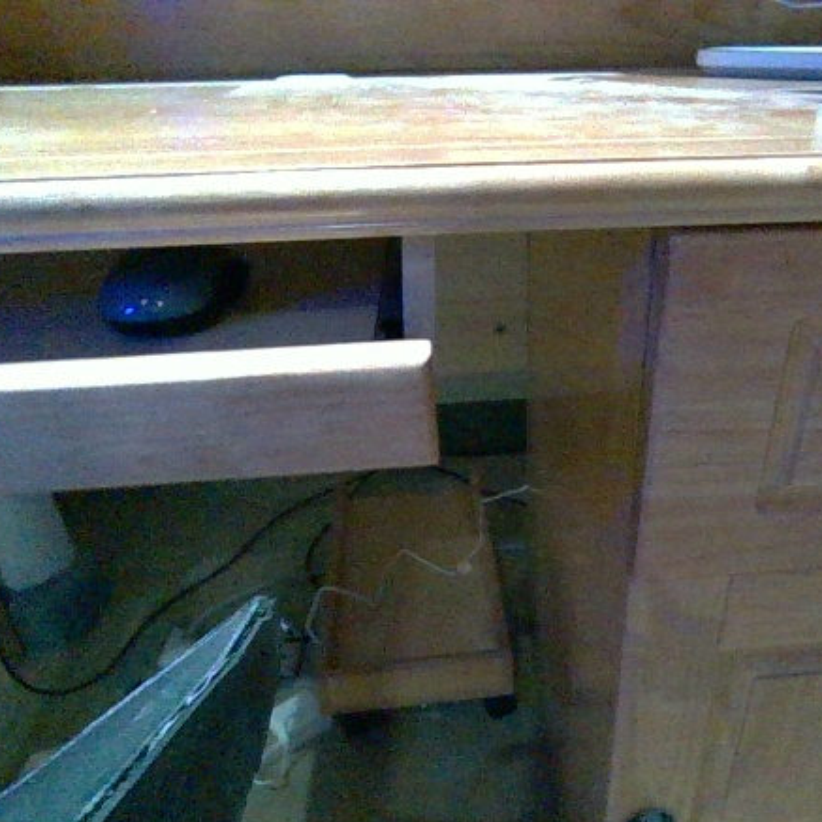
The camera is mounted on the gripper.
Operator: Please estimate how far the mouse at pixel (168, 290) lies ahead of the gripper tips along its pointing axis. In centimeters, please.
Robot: Roughly 22.9 cm.
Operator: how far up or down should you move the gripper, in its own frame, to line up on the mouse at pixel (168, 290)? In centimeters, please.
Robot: The gripper should go 2.5 cm down.
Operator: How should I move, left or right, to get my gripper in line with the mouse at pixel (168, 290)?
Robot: Going by the photo, left.
